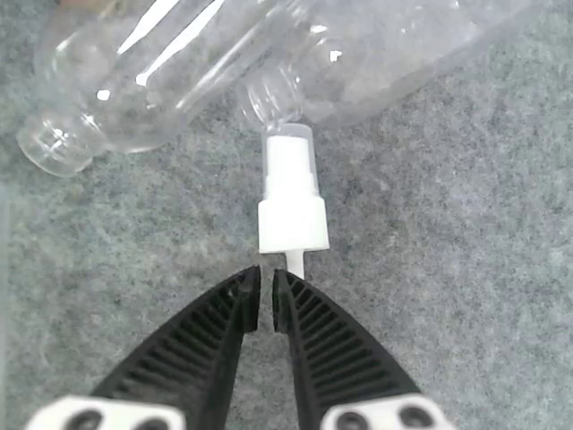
What is the true 3D distance from the surface at 96,165 to the surface at 310,187? A rough figure will do.
=> Somewhere around 7 centimeters.
What is the true 3D distance from the surface at 300,142 to the surface at 173,62? A rough figure will do.
=> Somewhere around 6 centimeters.
What is the true 3D distance from the surface at 65,284 to the surface at 494,84? A rough figure will do.
=> Somewhere around 19 centimeters.
By what amount is the surface at 494,84 deeper than the surface at 300,142? A rough figure will do.
=> By about 4 centimeters.
